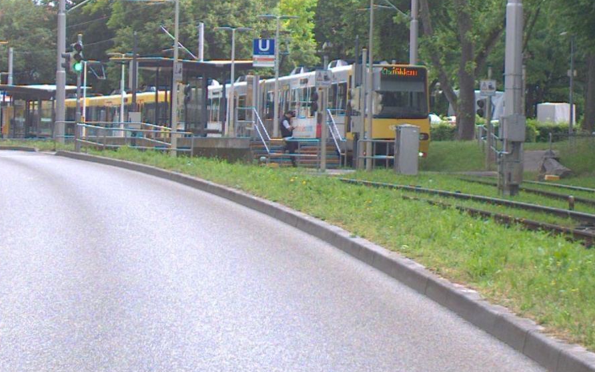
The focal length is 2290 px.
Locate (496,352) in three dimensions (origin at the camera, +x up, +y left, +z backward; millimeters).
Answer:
(-966, -1166, -13457)

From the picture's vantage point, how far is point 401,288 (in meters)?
17.9

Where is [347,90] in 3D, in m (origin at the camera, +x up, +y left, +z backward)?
(2.59, -1.37, -62.67)

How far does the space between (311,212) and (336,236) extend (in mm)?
2504

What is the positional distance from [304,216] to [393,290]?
9.63 meters

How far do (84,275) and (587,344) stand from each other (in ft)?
24.4

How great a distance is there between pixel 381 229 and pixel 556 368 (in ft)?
35.0

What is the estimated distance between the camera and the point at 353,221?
24.9 metres

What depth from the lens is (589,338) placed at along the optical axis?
42.5ft

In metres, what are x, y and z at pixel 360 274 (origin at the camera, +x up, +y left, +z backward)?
(-0.74, -0.53, -19.26)

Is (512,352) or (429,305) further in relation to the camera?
(429,305)

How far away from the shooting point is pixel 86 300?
16.9m

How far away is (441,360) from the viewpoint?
13085 millimetres

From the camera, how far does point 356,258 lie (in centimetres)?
2099

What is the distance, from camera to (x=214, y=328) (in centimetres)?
1492

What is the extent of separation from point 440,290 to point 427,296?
41 centimetres

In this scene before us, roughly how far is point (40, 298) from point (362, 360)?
4.59m

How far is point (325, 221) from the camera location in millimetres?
25504

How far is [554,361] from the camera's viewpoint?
13.0 meters

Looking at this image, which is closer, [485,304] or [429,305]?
[485,304]

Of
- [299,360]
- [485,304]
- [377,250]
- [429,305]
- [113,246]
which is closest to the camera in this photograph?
[299,360]

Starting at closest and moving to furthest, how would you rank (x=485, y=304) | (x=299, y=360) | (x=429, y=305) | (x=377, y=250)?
(x=299, y=360) → (x=485, y=304) → (x=429, y=305) → (x=377, y=250)

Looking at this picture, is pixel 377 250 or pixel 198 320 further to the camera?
pixel 377 250
